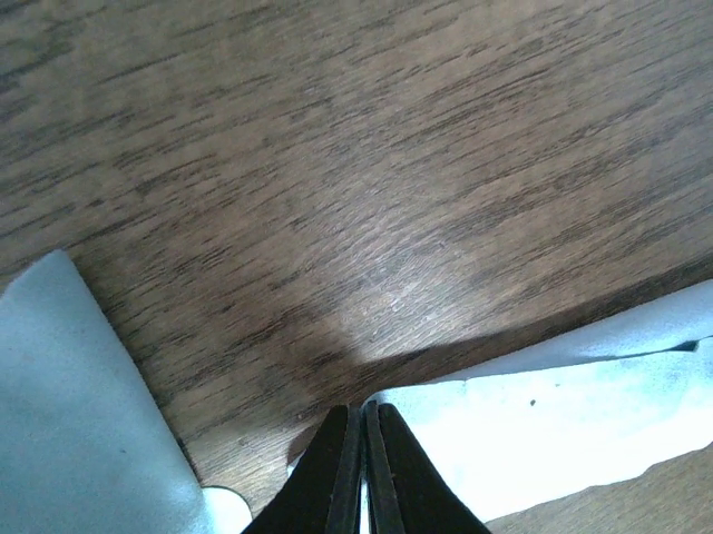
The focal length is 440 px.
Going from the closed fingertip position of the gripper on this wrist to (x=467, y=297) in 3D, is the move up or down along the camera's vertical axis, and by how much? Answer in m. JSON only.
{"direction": "up", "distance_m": 0.028}

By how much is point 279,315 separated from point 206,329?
0.58 inches

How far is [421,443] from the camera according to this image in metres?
0.103

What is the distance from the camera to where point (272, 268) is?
0.088 m

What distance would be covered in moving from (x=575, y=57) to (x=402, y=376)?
0.079 m

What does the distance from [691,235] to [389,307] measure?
0.275 feet

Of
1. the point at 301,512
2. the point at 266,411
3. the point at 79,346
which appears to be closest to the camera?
the point at 301,512

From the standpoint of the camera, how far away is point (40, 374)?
76 mm

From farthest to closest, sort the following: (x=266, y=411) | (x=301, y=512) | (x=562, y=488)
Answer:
1. (x=562, y=488)
2. (x=266, y=411)
3. (x=301, y=512)

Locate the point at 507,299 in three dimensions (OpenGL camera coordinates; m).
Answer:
(0.035, -0.007, -0.104)

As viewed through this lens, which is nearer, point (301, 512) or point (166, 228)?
point (301, 512)

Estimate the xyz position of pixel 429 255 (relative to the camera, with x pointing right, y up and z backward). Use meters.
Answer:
(0.015, 0.003, -0.096)

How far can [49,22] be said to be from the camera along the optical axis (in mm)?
67

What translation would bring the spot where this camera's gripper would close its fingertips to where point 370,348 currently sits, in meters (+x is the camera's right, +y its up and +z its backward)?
(0.002, 0.017, -0.004)

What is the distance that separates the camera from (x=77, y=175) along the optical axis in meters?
0.074

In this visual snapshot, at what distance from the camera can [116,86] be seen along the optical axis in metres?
0.072

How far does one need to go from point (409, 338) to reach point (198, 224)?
0.170ft

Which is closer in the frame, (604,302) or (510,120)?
(510,120)

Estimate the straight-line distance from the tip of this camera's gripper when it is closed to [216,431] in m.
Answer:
0.032

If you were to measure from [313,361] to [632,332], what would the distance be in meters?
0.078

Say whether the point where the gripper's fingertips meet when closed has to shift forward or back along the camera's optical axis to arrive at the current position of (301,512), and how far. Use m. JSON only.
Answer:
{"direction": "back", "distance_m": 0.041}

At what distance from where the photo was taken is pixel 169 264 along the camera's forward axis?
0.082 m

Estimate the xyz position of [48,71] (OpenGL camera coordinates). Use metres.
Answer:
(-0.050, 0.032, -0.069)

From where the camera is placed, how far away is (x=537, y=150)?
9.5cm

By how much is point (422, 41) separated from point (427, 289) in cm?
5.0

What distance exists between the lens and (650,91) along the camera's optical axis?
97 millimetres

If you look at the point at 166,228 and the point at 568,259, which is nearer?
the point at 166,228
